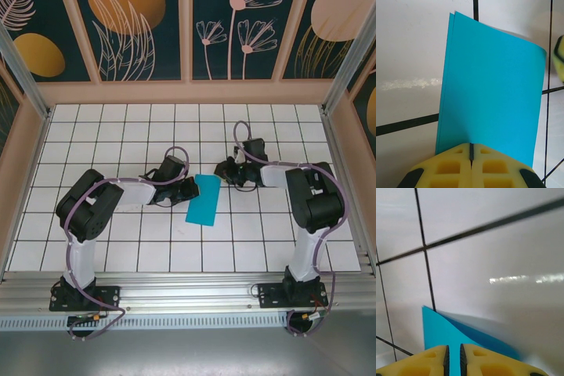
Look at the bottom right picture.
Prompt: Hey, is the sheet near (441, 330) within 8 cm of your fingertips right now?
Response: yes

